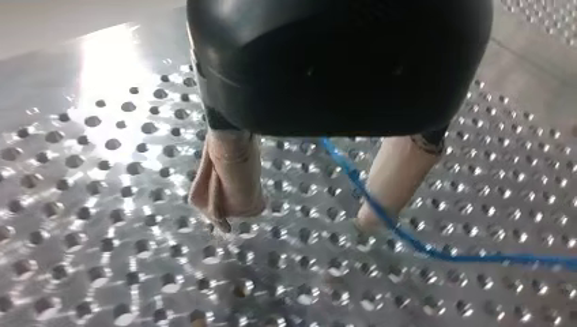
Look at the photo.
**Question:** Depth of the point at [109, 190] from the viewer? Use mm. No need to be exact. Leave out the unit.
**Answer:** 189

**Question:** Distance from camera to the point at [316, 247]: does it exceed 120 mm?
**Answer:** Yes

**Question:** If you measured straight from the point at [383, 290] to the point at [316, 247] with a ruler, what would you get? Use mm. No need to be exact. Leave out the unit.
**Answer:** 35

**Question:** In terms of distance from the camera, by what margin does the point at [512, 132] exceed the point at [78, 102]? Use mm. No need to be exact. Leave out the unit.
**Answer:** 50

**Question:** Which is closest to the camera between the point at [383, 290] and the point at [481, 179]?
**Answer:** point at [383, 290]

**Question:** Give the depth of the point at [102, 68] relative to the camera. Use mm. No need to be exact. Leave out the unit.
**Answer:** 240

